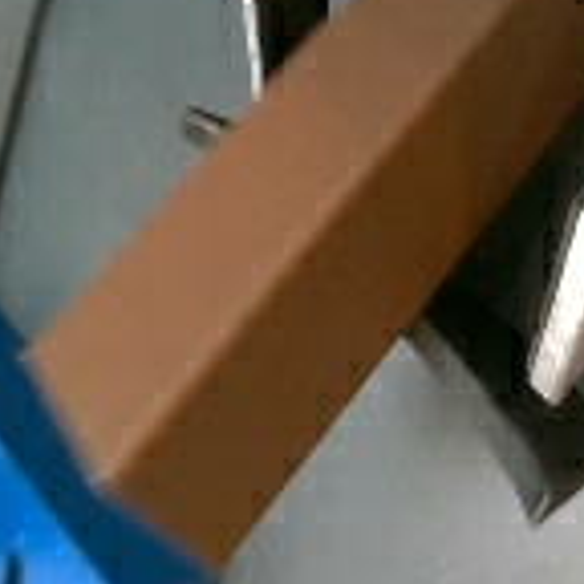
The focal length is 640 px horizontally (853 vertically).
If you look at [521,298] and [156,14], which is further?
[156,14]

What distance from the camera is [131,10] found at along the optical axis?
0.32 metres

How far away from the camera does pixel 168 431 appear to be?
10.4cm

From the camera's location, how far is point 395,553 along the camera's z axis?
21.9 centimetres

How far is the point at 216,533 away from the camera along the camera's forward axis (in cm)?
12.7

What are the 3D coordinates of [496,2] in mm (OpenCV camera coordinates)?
(39, -41, 119)

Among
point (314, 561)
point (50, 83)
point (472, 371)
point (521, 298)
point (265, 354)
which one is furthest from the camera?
point (50, 83)

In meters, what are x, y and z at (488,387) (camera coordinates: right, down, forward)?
(0.044, 0.016, 0.137)

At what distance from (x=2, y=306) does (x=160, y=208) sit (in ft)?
1.01

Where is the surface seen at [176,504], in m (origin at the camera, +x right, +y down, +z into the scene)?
(-0.020, 0.028, 0.114)

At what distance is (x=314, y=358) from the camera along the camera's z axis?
0.12 m

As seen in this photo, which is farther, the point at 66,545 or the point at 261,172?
the point at 66,545

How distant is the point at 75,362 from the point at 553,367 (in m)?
0.09

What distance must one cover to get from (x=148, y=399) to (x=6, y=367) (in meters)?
0.27

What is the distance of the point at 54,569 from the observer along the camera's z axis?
10.32 inches

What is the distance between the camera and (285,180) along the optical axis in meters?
0.12

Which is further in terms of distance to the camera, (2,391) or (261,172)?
(2,391)

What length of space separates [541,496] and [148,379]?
73mm

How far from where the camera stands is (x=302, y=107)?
0.396 feet

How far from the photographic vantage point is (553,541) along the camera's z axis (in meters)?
0.18

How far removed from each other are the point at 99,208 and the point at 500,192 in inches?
9.29

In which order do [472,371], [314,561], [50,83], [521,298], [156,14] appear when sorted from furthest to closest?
[50,83] > [156,14] > [314,561] > [521,298] > [472,371]

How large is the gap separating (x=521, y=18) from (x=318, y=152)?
0.05 m
